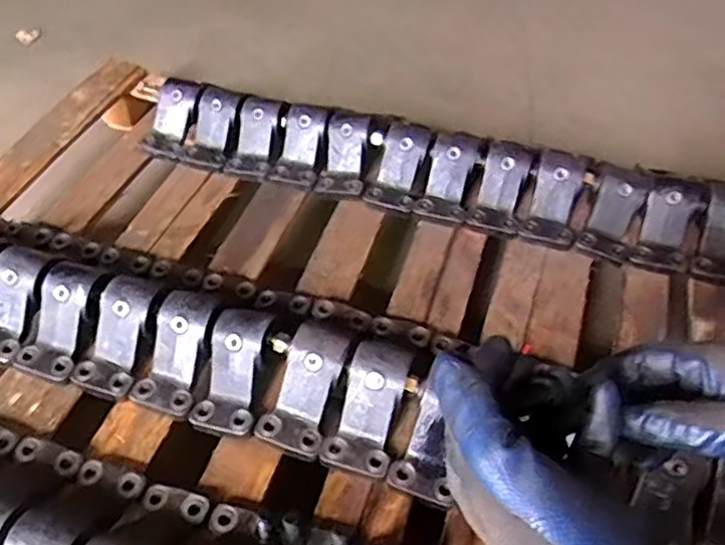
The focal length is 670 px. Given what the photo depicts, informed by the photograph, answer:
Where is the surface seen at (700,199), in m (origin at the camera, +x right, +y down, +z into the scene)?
(0.512, -0.110, 1.036)

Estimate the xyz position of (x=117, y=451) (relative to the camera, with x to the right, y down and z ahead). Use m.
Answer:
(-0.298, 0.218, 0.796)

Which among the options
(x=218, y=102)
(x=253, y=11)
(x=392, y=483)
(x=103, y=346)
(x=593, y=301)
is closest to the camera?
(x=392, y=483)

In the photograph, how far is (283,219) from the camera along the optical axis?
1083 millimetres

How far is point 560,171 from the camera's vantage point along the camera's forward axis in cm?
105.9

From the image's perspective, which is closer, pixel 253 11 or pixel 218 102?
pixel 218 102

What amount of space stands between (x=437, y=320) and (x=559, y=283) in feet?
0.692

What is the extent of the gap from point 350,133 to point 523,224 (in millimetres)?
317

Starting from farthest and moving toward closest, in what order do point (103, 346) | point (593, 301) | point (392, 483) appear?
1. point (593, 301)
2. point (103, 346)
3. point (392, 483)

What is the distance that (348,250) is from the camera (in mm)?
1033

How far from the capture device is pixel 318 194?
111.0cm

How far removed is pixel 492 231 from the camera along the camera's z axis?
1062 millimetres

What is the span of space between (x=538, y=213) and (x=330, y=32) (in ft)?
2.876

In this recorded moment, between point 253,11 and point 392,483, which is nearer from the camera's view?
point 392,483

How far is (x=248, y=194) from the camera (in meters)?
1.136

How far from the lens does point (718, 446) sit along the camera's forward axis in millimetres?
387

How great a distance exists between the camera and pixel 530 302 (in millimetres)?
989

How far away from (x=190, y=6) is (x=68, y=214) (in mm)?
875

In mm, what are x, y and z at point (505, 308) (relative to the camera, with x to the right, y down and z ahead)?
(207, 52, 978)

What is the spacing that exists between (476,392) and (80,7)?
1747mm

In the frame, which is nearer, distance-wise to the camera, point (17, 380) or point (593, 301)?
point (17, 380)

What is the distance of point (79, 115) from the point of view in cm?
120.8

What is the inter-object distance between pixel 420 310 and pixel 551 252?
0.245 meters
